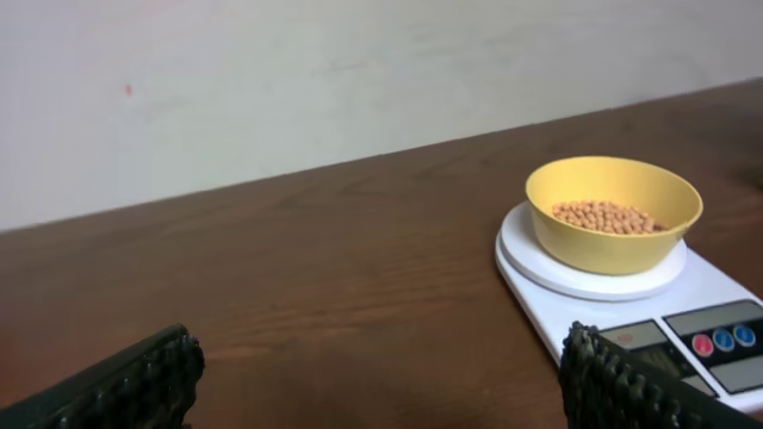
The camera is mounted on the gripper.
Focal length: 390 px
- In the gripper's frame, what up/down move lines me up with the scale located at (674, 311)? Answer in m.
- down 0.105 metres
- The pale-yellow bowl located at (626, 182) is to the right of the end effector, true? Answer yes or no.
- yes
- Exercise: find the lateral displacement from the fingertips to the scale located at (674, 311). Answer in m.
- right 0.203 metres
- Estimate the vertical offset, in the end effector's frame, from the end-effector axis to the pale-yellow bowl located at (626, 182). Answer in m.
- down 0.044 metres
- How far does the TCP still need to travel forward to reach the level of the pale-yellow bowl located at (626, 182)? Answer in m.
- 0.230 metres
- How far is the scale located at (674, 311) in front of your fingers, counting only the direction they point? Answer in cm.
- 13.9 centimetres
